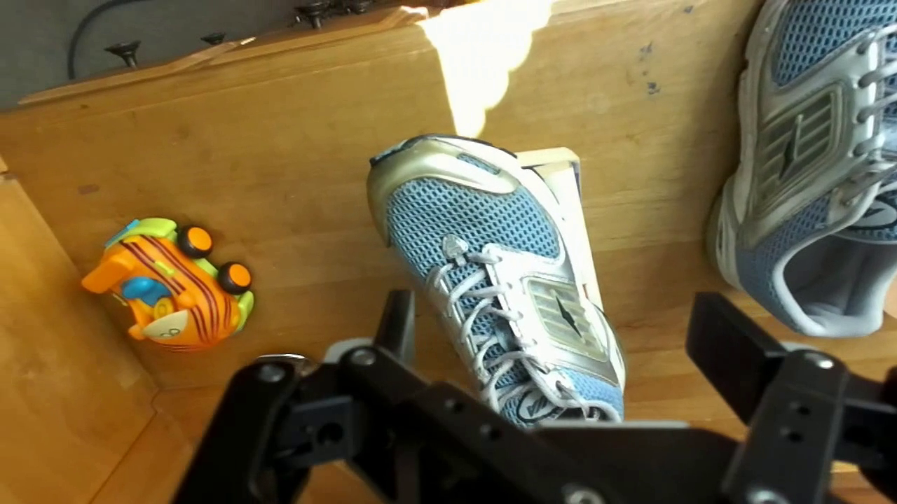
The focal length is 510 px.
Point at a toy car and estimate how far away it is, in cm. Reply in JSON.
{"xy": [183, 280], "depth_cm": 41.0}
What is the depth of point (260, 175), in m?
0.403
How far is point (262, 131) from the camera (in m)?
0.384
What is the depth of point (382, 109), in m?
0.368
